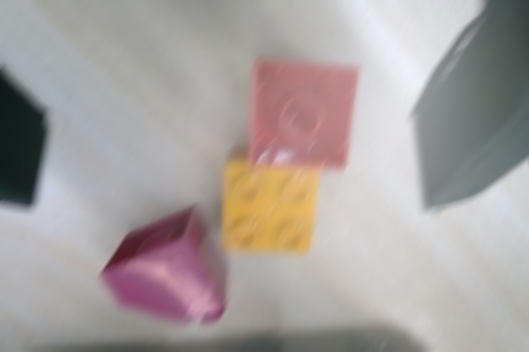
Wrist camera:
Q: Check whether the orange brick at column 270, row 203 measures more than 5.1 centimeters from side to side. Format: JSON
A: {"answer": false}
